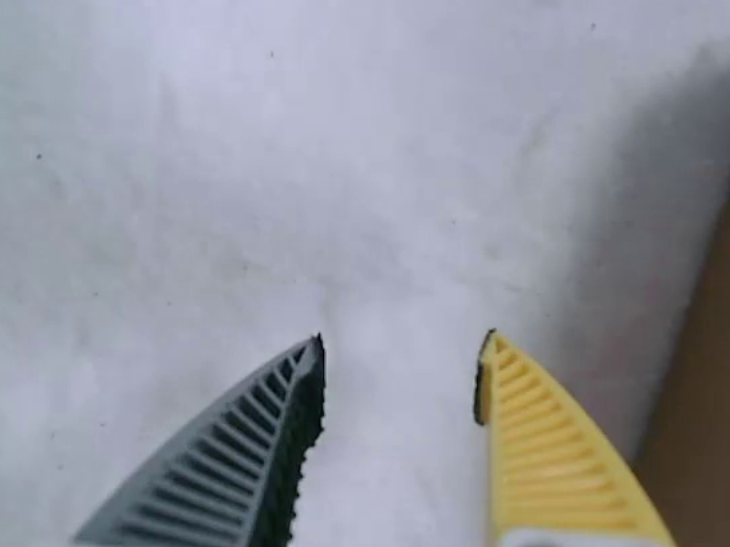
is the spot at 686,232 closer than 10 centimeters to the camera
nope
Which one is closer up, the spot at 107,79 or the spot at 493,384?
the spot at 493,384
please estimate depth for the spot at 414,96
~15.2 centimeters
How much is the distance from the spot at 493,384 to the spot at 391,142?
~6.7 centimeters
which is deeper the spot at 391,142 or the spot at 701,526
the spot at 391,142
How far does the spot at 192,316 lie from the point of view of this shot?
~15.3 centimeters
